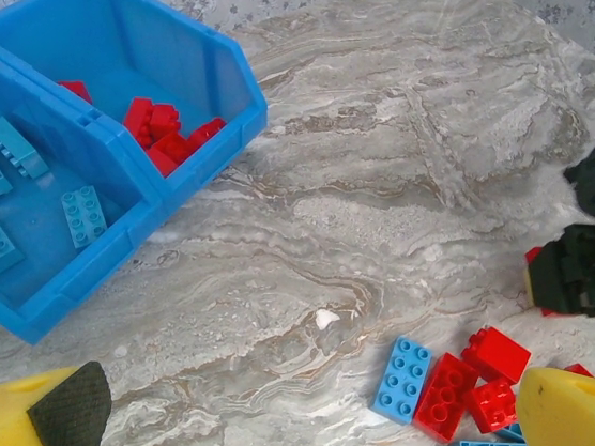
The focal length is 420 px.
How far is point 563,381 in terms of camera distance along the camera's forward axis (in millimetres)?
78

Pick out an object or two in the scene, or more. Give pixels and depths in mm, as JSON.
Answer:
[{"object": "bin", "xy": [223, 78], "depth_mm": 437}, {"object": "wall", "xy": [84, 121], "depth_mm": 344}]

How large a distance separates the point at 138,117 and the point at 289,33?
0.27m

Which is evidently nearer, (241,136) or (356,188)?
(241,136)

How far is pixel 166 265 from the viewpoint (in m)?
0.40

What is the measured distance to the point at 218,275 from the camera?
398mm

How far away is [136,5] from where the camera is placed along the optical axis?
44.1cm

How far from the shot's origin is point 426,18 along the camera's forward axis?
64.1 centimetres

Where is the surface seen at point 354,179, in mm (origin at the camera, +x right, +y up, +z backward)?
(64, 49, -469)

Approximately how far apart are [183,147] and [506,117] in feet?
1.33

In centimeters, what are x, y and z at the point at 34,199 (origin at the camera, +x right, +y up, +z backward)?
(-26.4, 2.3, -42.2)

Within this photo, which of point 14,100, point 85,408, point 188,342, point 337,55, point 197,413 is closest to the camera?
point 85,408

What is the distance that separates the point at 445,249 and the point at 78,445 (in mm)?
399

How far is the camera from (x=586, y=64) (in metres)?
0.61

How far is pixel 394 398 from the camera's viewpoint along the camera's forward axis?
331mm

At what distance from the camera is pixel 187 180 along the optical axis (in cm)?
39.1

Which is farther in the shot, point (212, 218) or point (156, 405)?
point (212, 218)

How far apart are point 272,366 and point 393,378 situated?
10.2cm
